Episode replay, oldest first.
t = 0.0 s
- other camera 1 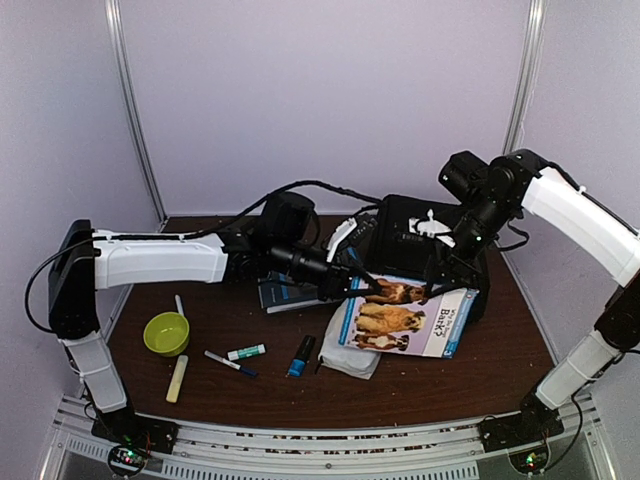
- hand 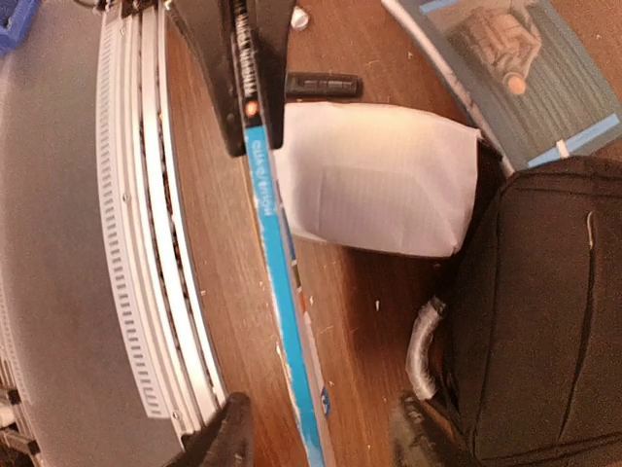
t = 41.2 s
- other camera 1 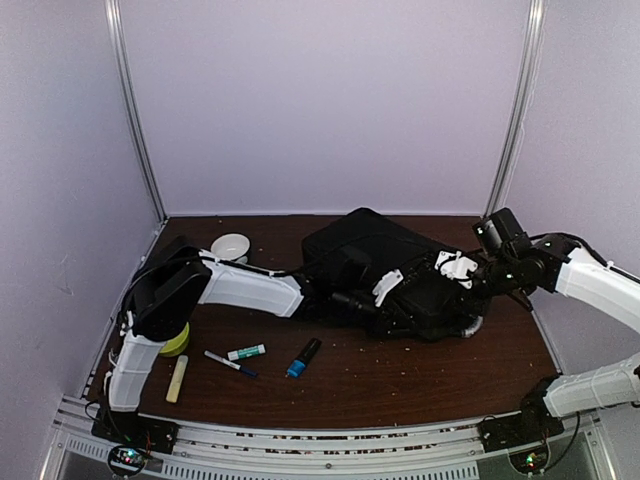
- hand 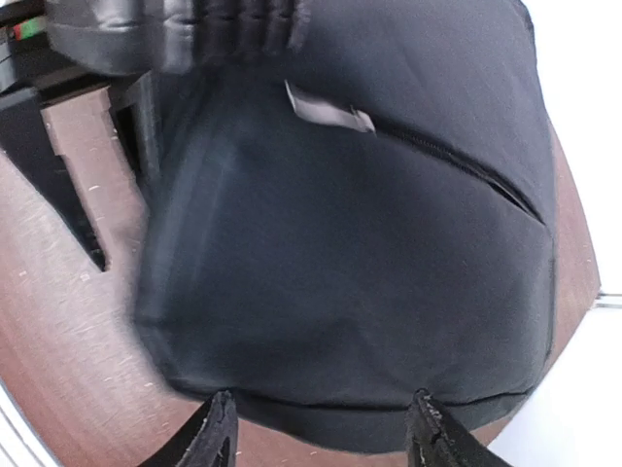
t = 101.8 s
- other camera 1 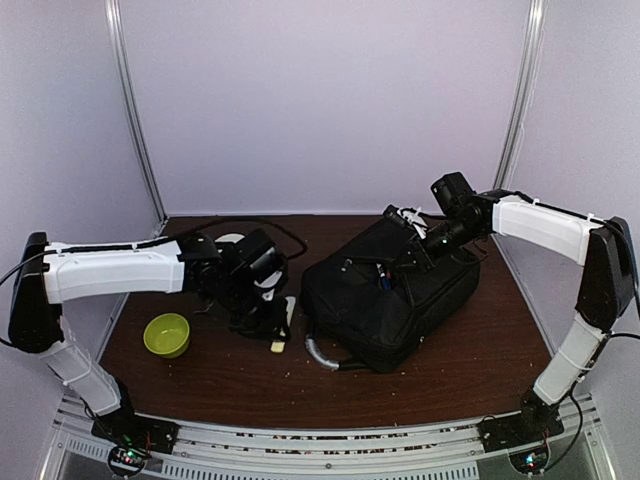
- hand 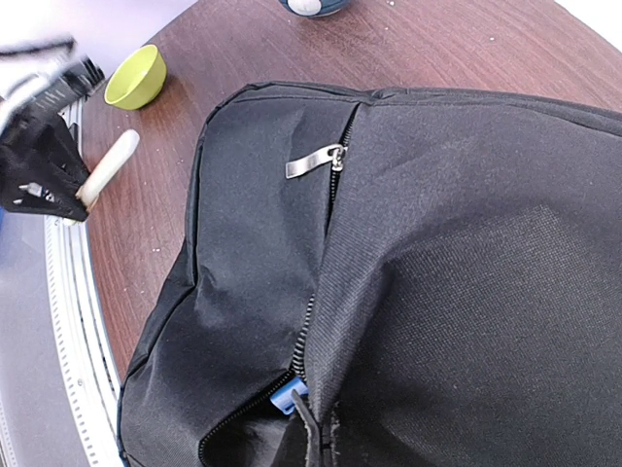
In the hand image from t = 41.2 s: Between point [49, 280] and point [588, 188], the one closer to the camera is point [49, 280].
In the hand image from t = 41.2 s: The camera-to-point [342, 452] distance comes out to 24 centimeters.
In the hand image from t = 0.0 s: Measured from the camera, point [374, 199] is 26 centimeters away.
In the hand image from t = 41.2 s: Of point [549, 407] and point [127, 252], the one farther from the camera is point [549, 407].
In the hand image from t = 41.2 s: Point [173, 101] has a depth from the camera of 12 centimeters.
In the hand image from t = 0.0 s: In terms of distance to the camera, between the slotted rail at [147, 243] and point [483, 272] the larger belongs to the slotted rail at [147, 243].
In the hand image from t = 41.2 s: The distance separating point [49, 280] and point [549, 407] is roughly 57 centimeters.
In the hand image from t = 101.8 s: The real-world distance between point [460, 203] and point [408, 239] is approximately 2 centimeters.
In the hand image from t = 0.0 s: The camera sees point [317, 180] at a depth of 26 centimeters.
